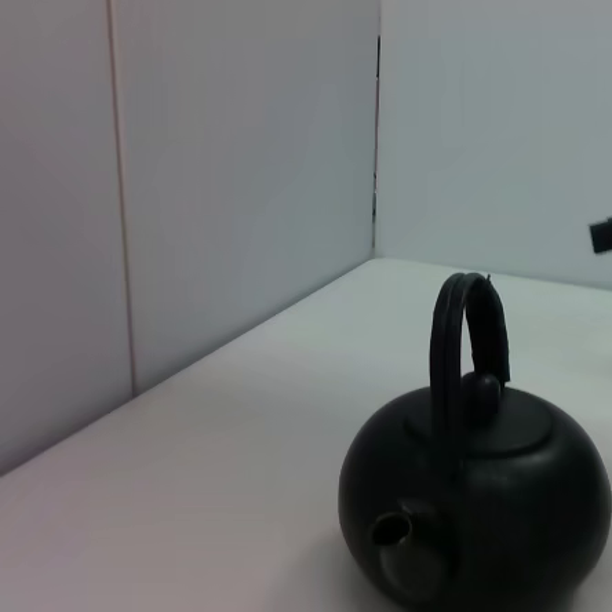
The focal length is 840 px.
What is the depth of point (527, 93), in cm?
86.6
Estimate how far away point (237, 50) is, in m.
0.659
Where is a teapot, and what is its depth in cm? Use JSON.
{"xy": [476, 501], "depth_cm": 36.4}
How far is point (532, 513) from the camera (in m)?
0.369
